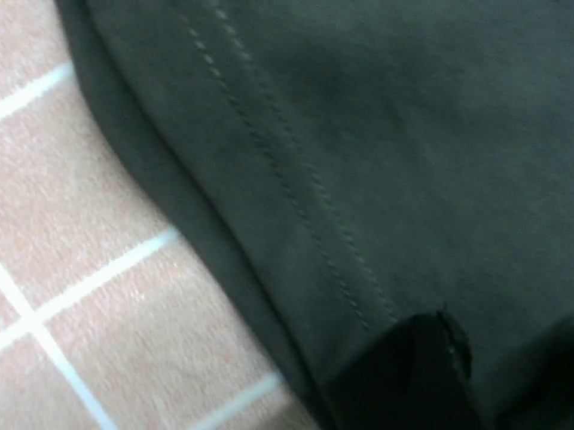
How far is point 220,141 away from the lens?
4.41 inches

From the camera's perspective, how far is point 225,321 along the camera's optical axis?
0.388 feet

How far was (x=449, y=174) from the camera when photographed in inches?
4.59

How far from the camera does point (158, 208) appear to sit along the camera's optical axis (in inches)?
4.55

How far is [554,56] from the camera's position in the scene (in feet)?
0.379

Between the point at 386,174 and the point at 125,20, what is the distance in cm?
6.1

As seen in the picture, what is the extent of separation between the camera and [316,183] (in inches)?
4.50

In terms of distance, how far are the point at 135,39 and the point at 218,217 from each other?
39 mm

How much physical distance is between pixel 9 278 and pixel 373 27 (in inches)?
3.60

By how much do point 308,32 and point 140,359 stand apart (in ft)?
0.255

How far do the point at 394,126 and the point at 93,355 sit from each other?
8.1 centimetres

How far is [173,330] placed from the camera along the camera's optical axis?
4.65 inches

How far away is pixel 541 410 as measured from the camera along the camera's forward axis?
0.390 ft

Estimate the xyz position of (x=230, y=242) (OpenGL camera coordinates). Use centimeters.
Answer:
(-1.2, -0.6, -11.5)

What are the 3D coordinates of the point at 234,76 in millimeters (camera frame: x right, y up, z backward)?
(-11, 28, -111)

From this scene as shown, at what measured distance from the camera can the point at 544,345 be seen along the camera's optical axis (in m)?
0.118

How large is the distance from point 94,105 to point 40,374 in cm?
5.7

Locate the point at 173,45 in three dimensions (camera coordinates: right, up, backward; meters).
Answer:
(-0.023, 0.034, -0.110)
